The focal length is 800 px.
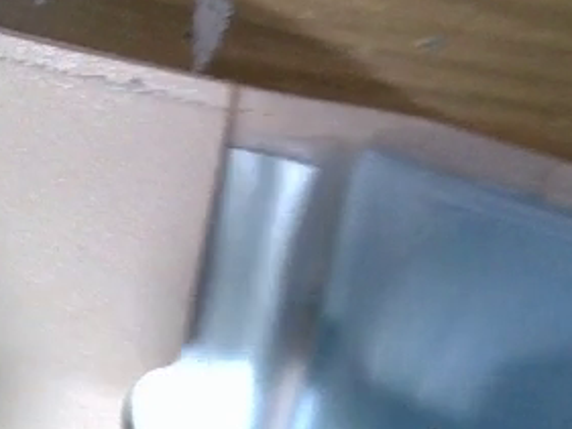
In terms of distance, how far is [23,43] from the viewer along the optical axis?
4.17 inches

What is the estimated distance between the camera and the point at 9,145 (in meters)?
0.11

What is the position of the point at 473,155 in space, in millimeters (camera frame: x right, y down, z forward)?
(24, -8, 106)

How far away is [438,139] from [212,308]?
1.57 inches

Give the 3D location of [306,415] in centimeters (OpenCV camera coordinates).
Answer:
(0.3, 3.0, 11.8)

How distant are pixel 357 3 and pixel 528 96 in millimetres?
26

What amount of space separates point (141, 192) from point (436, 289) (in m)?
0.04

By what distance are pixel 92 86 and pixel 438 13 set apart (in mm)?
47

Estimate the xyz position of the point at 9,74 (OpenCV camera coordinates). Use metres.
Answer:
(-0.038, -0.019, 0.107)

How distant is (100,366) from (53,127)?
3.7 cm

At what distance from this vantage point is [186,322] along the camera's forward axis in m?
0.12

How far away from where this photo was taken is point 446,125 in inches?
4.19

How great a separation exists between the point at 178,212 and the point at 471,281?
0.133 feet

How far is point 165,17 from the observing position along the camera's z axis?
0.12 m

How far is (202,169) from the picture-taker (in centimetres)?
10.9

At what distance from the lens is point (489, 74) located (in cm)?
10.3

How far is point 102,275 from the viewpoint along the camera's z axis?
0.12 metres

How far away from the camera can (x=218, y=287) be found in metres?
0.12
